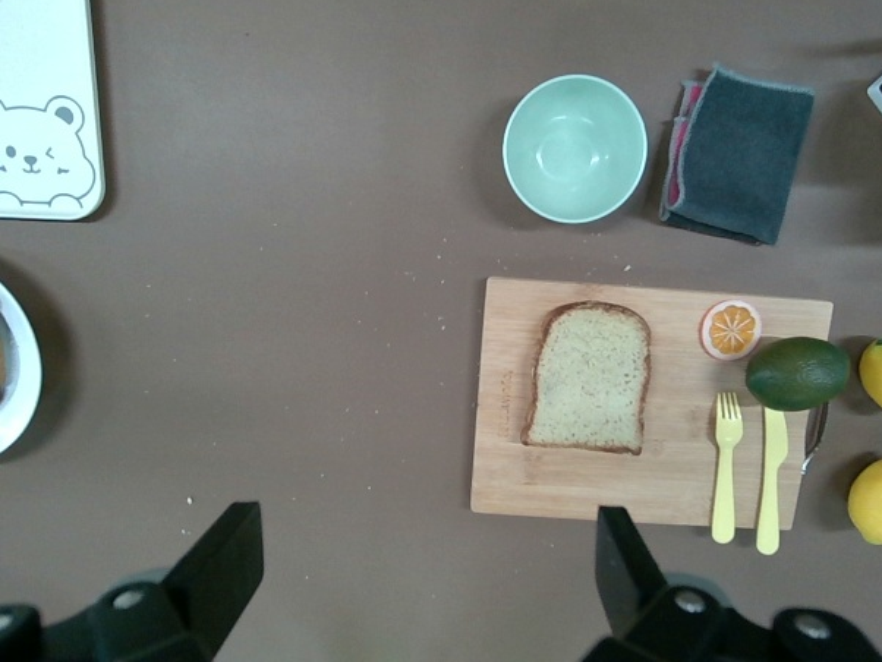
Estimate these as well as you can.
If the pale green bowl at [575, 150] were dragged vertically to the bottom of the photo, would the bottom-left quarter contain it? no
Would taping a card over the left half of the image leave the pale green bowl at [575, 150] mostly uncovered? yes
